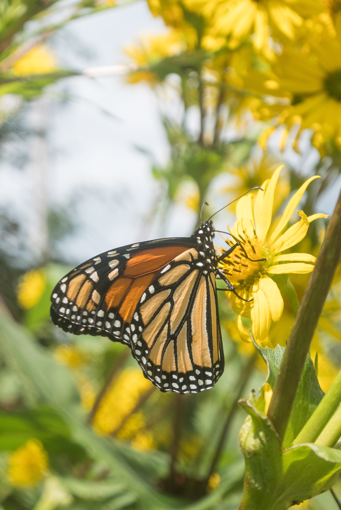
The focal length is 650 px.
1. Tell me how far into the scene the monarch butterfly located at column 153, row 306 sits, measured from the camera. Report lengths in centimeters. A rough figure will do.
19
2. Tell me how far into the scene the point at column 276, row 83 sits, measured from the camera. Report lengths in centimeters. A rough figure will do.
22
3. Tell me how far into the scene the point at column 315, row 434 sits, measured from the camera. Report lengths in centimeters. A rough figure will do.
12
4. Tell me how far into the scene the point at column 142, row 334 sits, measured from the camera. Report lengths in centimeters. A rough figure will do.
19
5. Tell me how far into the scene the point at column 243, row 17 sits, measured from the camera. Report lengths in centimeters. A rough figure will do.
23
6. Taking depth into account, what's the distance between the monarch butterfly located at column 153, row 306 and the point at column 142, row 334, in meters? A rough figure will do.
0.01
